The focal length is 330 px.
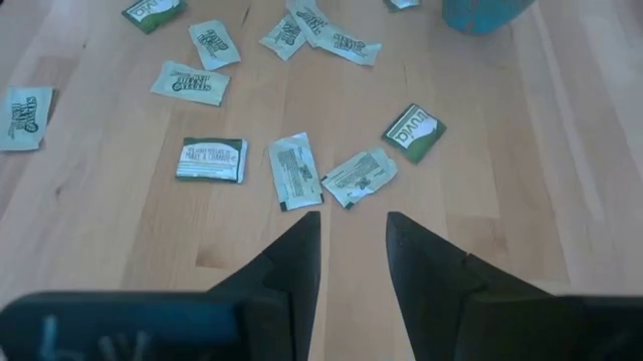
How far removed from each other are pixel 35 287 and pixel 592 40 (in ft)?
1.88

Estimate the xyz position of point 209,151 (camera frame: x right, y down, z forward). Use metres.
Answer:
(-0.091, -0.023, 0.265)

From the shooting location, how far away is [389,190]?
0.881 feet

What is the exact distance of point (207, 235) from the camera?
240 mm

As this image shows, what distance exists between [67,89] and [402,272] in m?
0.32

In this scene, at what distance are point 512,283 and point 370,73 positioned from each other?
0.28m

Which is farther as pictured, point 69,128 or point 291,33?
point 291,33

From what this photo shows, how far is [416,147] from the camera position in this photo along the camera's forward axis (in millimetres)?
285

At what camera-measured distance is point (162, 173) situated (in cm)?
25.6

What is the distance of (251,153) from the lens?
270 millimetres

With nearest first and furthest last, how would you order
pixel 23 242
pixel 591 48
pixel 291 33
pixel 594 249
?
pixel 23 242, pixel 594 249, pixel 291 33, pixel 591 48

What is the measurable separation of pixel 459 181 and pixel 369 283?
11.9 cm

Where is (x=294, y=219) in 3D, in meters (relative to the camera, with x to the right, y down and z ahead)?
(-0.020, 0.030, 0.251)

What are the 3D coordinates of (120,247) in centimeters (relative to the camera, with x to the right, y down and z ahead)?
(-14.4, 4.8, 23.0)

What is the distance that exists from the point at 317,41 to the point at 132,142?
0.20 m

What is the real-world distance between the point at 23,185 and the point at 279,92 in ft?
0.69

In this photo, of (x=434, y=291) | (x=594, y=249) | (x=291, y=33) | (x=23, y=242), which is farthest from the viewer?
(x=291, y=33)

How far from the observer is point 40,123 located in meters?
0.26

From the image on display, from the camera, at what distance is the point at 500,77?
1.088 feet

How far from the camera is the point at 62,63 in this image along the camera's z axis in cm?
29.0

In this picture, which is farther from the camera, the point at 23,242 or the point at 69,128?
the point at 69,128

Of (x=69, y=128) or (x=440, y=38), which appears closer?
(x=69, y=128)

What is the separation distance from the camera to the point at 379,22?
0.35 metres
